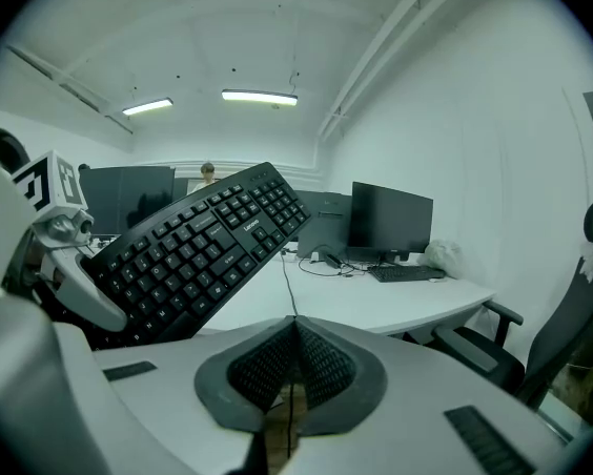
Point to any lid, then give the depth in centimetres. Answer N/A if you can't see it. N/A
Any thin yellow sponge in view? no
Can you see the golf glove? no
